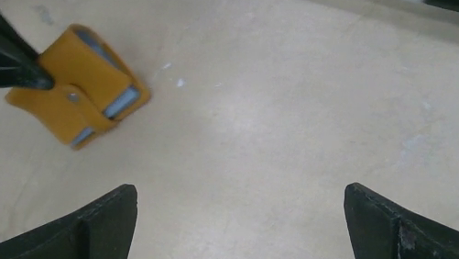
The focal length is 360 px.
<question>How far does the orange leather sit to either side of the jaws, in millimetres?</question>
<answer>left: 127 millimeters</answer>
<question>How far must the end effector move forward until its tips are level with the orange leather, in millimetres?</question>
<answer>150 millimeters</answer>
